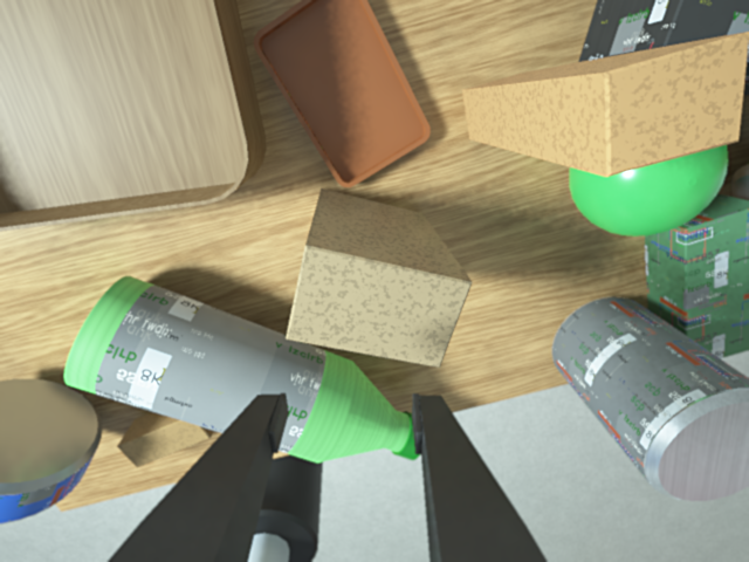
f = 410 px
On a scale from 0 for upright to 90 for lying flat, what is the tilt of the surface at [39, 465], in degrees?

0°

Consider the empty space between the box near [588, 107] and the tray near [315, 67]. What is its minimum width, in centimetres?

2.3 cm

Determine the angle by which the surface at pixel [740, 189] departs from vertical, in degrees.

1°

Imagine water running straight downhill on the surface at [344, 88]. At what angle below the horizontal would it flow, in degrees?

0°

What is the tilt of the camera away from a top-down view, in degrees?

24°

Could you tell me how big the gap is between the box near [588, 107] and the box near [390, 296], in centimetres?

5.1 cm

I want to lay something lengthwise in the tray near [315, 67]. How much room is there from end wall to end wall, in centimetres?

8.5 cm

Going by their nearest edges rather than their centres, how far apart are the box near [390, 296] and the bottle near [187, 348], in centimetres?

5.0 cm

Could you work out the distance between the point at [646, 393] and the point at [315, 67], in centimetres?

24.6 cm

